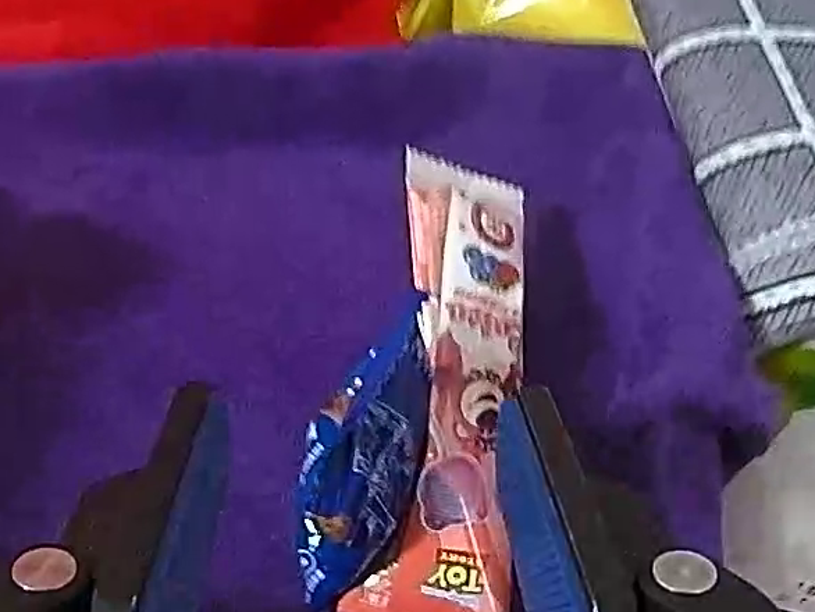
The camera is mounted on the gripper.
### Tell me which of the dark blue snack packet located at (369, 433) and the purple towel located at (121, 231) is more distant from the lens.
the purple towel

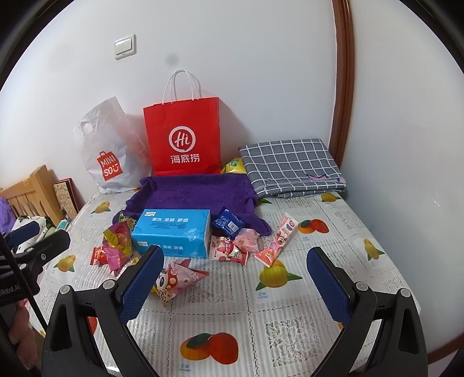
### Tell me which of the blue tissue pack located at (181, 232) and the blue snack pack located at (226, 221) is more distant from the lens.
the blue snack pack

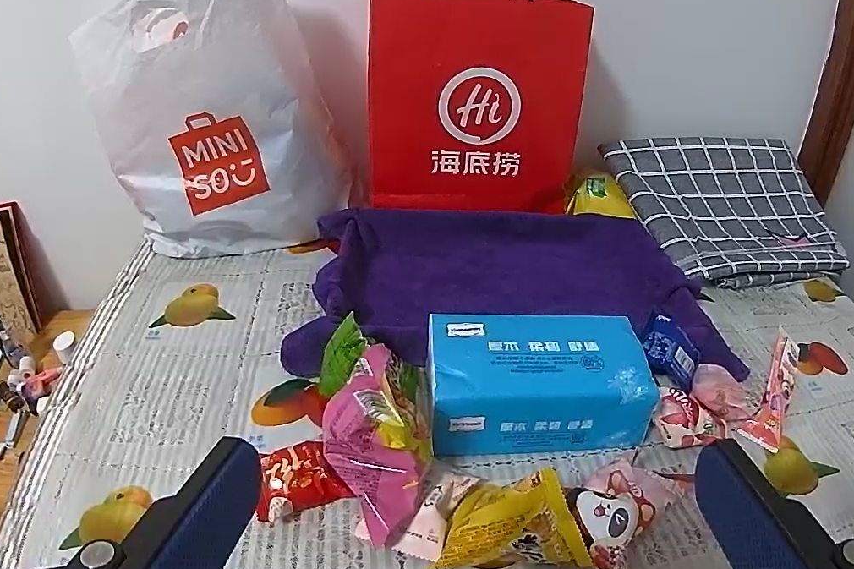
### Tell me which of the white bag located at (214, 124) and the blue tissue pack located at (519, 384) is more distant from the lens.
the white bag

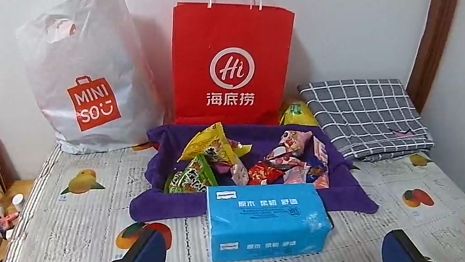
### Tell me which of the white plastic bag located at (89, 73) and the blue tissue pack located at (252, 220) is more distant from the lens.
the white plastic bag

